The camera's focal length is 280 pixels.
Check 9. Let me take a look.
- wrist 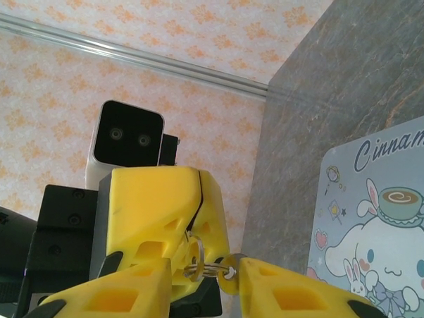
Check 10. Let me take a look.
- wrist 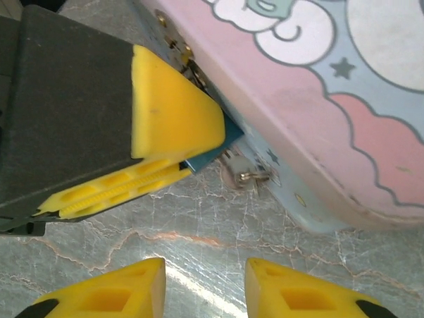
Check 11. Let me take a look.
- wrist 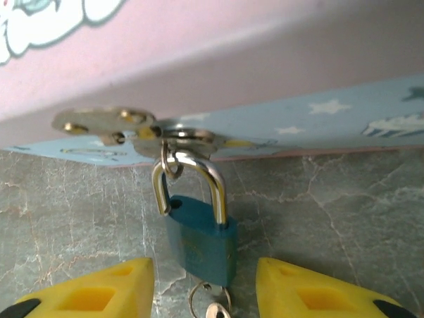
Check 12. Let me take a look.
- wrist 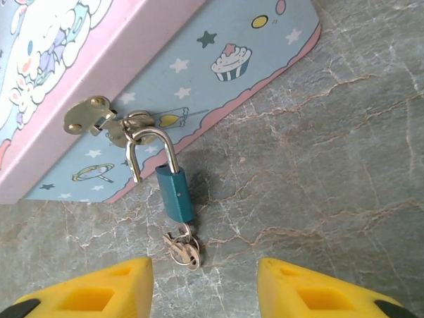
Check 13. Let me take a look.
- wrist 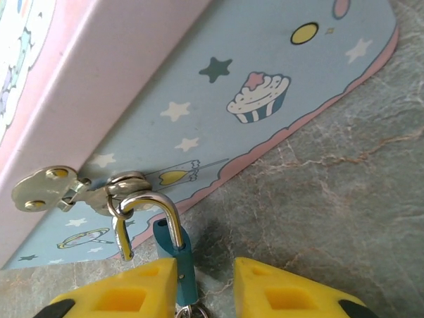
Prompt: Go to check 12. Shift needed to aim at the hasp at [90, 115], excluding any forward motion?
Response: 0.044 metres to the left, then 0.044 metres up.

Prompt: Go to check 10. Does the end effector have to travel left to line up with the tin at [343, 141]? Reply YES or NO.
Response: NO.

